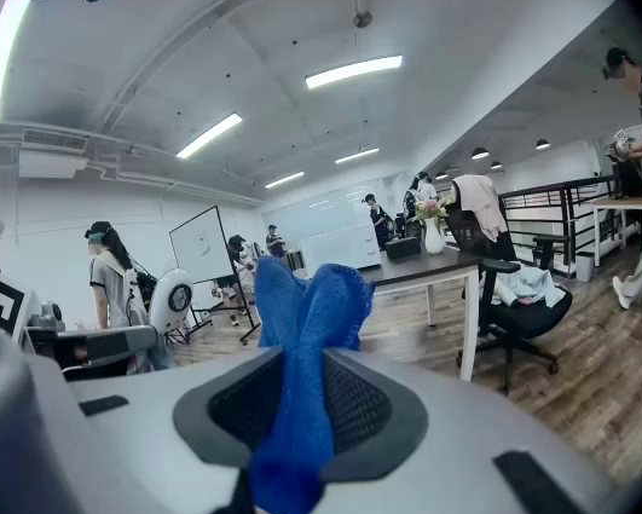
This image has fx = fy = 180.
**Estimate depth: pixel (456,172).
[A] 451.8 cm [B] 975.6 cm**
A

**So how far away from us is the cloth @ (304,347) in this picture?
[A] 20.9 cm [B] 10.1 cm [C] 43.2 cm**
B

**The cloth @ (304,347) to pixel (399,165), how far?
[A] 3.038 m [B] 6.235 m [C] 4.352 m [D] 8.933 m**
B

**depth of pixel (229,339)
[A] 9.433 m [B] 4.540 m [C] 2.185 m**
C

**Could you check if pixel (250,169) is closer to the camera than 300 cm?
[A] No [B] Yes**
A

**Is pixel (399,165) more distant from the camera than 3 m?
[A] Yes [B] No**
A

